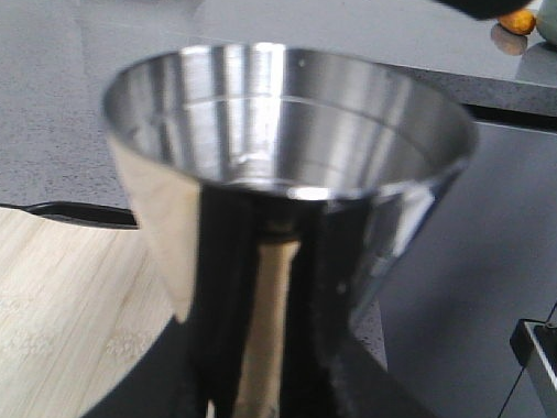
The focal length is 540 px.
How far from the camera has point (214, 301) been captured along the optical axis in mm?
76

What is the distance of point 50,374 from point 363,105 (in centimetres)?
16.3

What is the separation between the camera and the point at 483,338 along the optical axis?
870 millimetres

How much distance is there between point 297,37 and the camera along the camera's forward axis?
0.77 metres

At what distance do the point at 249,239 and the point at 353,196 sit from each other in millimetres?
14

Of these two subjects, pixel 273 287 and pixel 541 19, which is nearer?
pixel 273 287

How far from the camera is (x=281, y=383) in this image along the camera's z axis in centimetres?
7.8

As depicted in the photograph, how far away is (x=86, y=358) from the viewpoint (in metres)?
0.22

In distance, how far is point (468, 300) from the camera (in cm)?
83.8

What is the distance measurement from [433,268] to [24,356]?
0.69m

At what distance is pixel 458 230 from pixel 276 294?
0.75 m

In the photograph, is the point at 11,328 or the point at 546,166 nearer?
the point at 11,328

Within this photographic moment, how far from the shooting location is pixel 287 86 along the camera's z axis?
0.449 feet

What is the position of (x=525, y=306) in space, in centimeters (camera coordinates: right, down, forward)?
(36.2, 14.1, 83.0)

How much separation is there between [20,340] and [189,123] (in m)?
0.15

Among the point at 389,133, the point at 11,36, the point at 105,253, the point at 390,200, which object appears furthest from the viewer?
the point at 11,36

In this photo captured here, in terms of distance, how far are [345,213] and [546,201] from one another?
29.81 inches

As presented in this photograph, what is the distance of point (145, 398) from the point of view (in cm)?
7.1

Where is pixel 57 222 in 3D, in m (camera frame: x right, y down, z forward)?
(-0.120, 0.007, 0.293)

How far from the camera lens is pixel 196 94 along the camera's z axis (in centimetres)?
13.1

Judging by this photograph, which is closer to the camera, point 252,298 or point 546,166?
point 252,298

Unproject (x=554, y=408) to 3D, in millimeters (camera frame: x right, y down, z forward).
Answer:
(191, 138, 398)

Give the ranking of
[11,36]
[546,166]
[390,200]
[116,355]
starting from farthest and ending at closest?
[546,166], [11,36], [116,355], [390,200]
